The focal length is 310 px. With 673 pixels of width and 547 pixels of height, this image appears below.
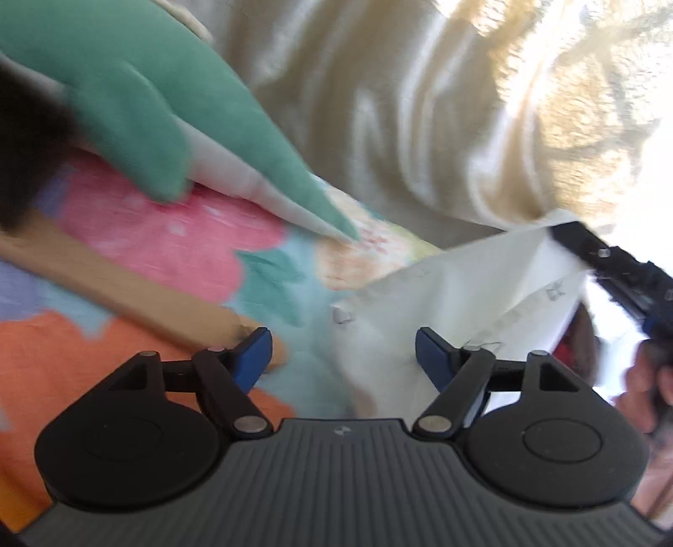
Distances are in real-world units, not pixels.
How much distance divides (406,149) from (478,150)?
4.84 inches

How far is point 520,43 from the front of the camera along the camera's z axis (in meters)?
0.329

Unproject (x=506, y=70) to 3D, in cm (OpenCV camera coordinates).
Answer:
(25.2, -28.9, 36.4)

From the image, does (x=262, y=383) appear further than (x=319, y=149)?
No

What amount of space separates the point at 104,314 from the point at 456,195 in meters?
0.535

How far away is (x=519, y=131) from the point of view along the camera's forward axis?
0.485 metres

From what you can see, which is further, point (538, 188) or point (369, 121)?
point (538, 188)

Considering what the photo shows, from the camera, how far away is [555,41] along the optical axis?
340 mm

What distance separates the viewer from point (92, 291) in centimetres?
11.7

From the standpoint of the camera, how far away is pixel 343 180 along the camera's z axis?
1.791 ft

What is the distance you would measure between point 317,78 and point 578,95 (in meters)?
0.462

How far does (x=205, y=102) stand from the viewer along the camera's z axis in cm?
13.5

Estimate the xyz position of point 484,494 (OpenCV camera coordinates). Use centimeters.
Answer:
(2.6, 4.1, 4.0)

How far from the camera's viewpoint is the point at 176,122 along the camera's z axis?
0.119 m

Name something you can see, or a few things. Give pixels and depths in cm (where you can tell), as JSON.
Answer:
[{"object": "green stuffed toy", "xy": [139, 97], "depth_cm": 10.2}, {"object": "flowered quilt", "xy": [177, 236], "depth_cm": 17.1}, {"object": "white printed garment", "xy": [425, 320]}, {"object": "wooden-handled brush", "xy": [126, 290], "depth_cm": 13.2}]

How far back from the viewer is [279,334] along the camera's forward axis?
0.194 m

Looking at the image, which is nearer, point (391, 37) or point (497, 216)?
point (391, 37)

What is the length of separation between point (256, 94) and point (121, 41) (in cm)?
38.9
